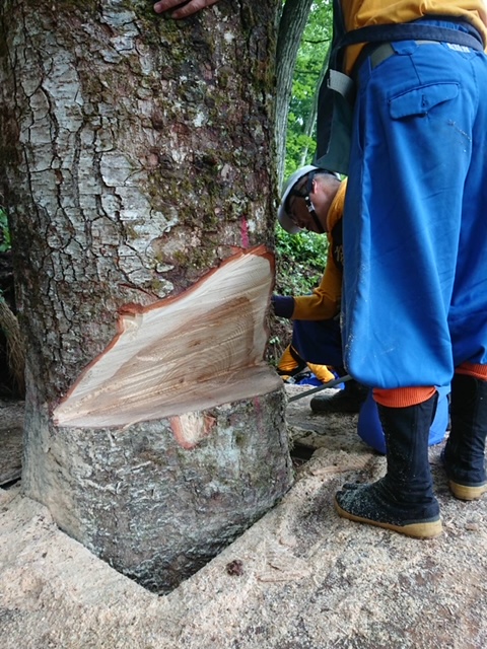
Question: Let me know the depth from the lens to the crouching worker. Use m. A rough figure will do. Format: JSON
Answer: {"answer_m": 2.8}

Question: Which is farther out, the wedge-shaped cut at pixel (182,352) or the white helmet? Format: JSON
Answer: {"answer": "white helmet"}

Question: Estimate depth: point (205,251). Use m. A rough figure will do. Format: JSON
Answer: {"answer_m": 1.9}

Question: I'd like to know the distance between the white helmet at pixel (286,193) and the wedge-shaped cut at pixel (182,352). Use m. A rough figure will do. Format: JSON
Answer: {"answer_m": 1.0}

